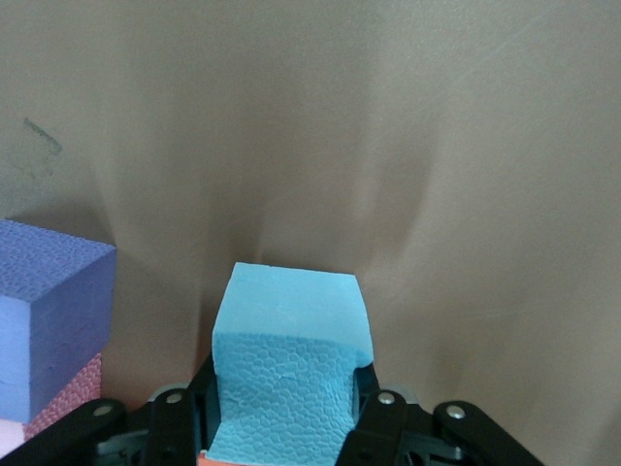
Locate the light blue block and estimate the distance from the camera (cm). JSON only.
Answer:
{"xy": [291, 369], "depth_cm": 13.3}

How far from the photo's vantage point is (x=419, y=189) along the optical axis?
17.4 centimetres

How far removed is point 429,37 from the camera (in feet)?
0.51

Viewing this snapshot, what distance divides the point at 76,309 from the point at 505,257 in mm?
202

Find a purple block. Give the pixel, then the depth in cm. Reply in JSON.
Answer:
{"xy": [48, 301], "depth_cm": 14.7}

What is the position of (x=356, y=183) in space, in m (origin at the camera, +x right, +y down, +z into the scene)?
(0.020, -0.025, 0.175)

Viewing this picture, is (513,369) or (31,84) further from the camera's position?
(513,369)

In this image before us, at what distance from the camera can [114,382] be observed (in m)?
0.22

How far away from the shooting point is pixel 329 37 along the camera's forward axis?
0.16 meters

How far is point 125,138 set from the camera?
174 millimetres

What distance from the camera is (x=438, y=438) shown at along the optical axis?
10.4cm

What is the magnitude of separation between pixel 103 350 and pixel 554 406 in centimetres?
25.5

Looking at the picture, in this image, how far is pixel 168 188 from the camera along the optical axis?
18.0 cm

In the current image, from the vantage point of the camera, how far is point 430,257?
18.4cm

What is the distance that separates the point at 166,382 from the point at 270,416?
0.351ft

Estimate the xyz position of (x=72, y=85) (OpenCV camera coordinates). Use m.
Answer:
(-0.109, -0.068, 0.168)

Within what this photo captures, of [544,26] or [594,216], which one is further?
[594,216]

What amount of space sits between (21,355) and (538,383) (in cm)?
24.4
